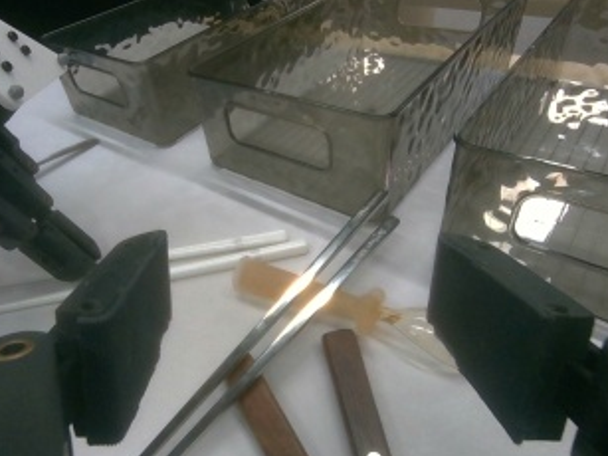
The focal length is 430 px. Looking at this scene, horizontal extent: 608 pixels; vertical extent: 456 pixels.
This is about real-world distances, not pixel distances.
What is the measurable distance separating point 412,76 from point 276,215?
9.19 inches

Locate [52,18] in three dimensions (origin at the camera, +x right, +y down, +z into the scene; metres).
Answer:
(-0.335, -0.280, 0.542)

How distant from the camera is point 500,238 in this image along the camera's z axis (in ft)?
0.73

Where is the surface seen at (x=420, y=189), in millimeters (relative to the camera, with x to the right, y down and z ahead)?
(79, -26, 303)

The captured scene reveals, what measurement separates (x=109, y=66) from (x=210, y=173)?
0.12 meters

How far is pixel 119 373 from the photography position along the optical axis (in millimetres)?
66

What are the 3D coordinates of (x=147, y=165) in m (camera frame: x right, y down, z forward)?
(-0.130, -0.052, 0.348)

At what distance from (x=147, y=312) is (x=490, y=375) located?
0.07 metres

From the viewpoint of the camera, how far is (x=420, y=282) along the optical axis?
24.3cm

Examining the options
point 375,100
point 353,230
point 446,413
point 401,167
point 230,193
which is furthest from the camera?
point 375,100

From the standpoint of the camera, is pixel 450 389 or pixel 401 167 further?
pixel 401 167

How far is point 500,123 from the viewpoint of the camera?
0.27 metres

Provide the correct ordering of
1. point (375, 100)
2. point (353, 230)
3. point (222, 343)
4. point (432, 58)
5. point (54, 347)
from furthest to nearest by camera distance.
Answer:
1. point (432, 58)
2. point (375, 100)
3. point (353, 230)
4. point (222, 343)
5. point (54, 347)

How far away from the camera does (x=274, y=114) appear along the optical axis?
0.26 meters

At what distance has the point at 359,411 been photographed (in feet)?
0.59

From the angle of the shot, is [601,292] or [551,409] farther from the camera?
[601,292]

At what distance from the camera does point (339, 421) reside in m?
0.19

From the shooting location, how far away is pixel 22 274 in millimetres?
262

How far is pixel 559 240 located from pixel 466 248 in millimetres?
192

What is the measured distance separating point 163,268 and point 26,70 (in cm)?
14.9

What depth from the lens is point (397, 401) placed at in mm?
193

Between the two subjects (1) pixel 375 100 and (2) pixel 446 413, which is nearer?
(2) pixel 446 413

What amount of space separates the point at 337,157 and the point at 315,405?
0.14 meters
